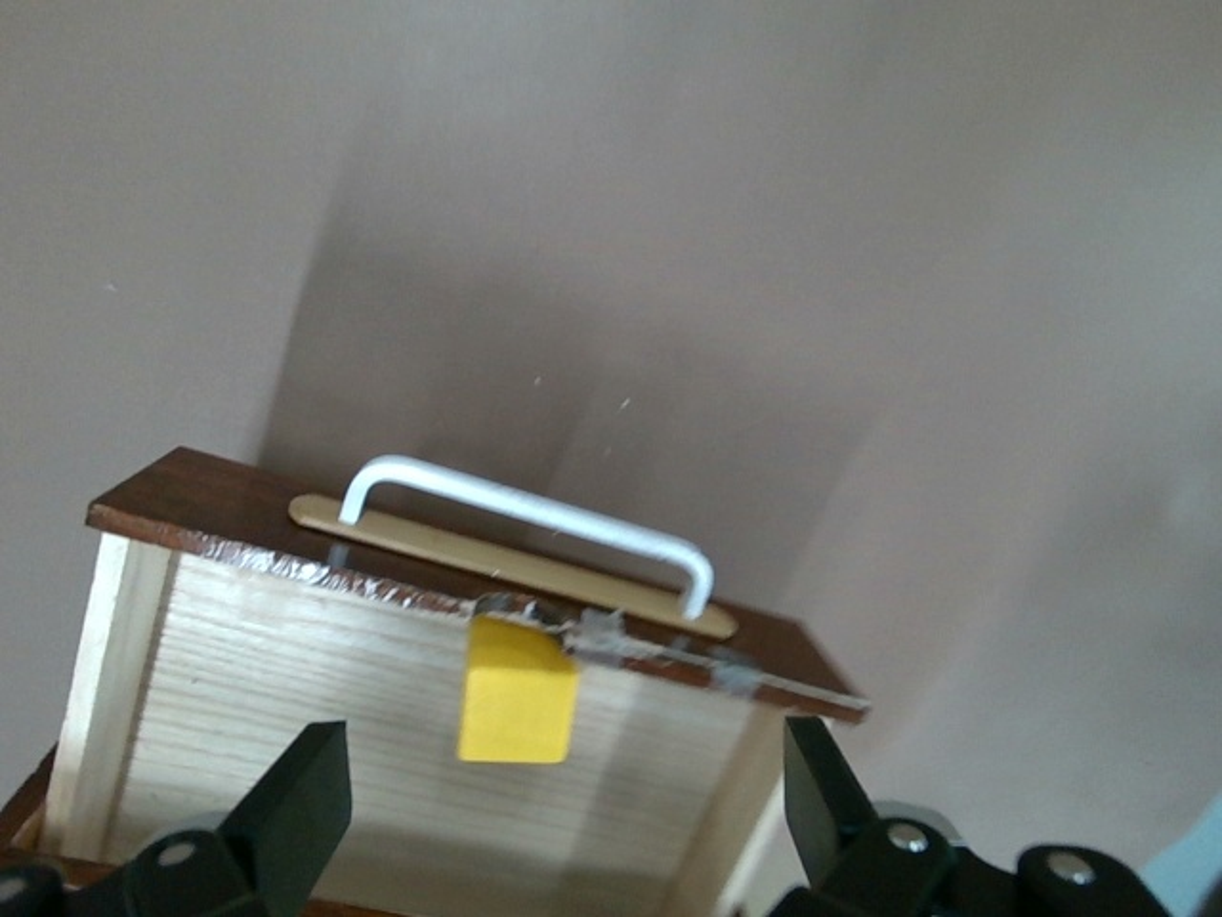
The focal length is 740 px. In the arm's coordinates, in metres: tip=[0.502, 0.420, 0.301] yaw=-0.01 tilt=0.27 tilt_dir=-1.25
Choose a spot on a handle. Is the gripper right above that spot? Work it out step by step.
Handle: pixel (545, 516)
Spot straight below the gripper: (546, 380)
Gap right in the picture ≈ -0.004 m
Gap up in the picture ≈ -0.021 m
Picture right, in the arm's axes = (cos(yaw), sin(yaw)) = (cos(-0.01), sin(-0.01)) = (1.000, -0.010)
Picture up, in the arm's axes = (-sin(yaw), cos(yaw)) = (0.010, 1.000)
Move = gap right × picture right + gap up × picture up = -0.004 × (1.000, -0.010) + (-0.021) × (0.010, 1.000) = (-0.004, -0.021) m
Target = tip + move = (0.502, 0.420) + (-0.004, -0.021) = (0.498, 0.399) m
Length of the move = √((-0.004)² + (-0.021)²) = 0.021 m
Lined up (within 0.02 m)? 0.021 ≥ 0.02, so no
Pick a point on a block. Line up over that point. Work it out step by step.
Block: pixel (520, 703)
Spot straight below the gripper: (546, 380)
Gap right in the picture ≈ -0.019 m
Gap up in the picture ≈ -0.101 m
Picture right, in the arm's axes = (cos(yaw), sin(yaw)) = (cos(-0.01), sin(-0.01)) = (1.000, -0.010)
Picture up, in the arm's axes = (-sin(yaw), cos(yaw)) = (0.010, 1.000)
Move = gap right × picture right + gap up × picture up = -0.019 × (1.000, -0.010) + (-0.101) × (0.010, 1.000) = (-0.020, -0.101) m
Target = tip + move = (0.502, 0.420) + (-0.020, -0.101) = (0.482, 0.319) m
Length of the move = √((-0.020)² + (-0.101)²) = 0.103 m
Lined up before moving (within 0.02 m)? 0.103 ≥ 0.02, so no
